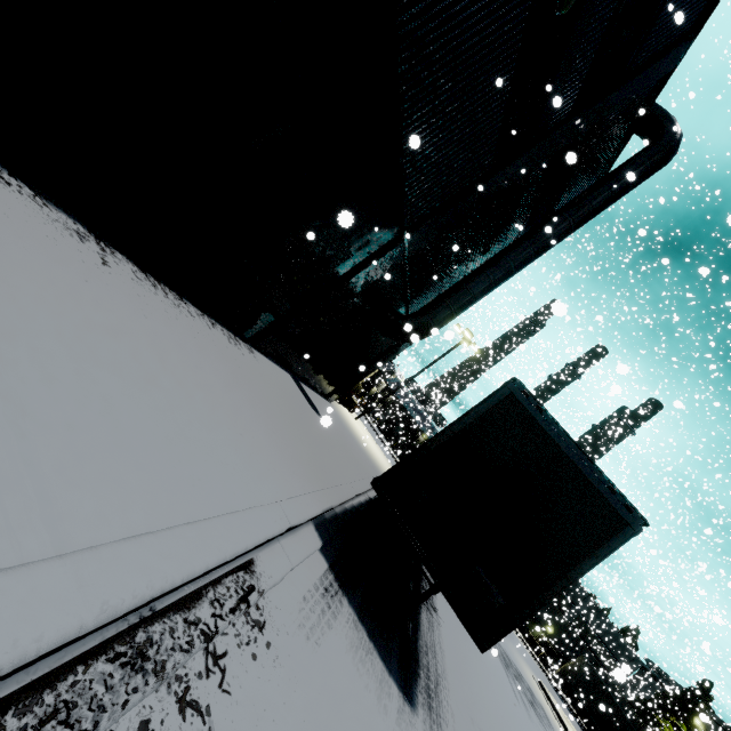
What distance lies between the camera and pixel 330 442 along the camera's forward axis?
35.1ft

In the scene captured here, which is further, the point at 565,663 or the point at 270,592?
the point at 565,663

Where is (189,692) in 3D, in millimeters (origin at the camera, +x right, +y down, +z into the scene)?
(-1071, 1986, 2219)

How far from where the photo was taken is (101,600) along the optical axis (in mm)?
1769

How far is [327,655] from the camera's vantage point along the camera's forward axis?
3.84 metres

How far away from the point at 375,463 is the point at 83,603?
17.3m

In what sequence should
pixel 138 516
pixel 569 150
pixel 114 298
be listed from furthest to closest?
pixel 569 150 → pixel 114 298 → pixel 138 516

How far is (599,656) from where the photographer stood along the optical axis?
4634 centimetres

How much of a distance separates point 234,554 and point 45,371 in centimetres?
194

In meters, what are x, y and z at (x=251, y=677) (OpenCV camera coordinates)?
(-0.85, 2.34, 2.74)

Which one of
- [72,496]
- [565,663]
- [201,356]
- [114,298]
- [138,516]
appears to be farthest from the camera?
[565,663]

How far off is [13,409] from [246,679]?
2417mm

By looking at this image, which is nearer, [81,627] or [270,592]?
[81,627]

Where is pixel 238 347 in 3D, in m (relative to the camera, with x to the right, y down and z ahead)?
(-2.77, -0.38, 7.94)

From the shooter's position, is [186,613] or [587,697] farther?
[587,697]

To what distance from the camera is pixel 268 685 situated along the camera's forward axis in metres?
2.82

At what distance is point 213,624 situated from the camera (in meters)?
2.62

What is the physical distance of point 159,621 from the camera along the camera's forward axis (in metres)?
2.25

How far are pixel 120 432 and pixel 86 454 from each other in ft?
1.43

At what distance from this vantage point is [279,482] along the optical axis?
4984mm

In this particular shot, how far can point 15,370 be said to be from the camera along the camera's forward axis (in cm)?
226

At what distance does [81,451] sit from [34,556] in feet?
2.51

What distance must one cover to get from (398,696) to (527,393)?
4468mm
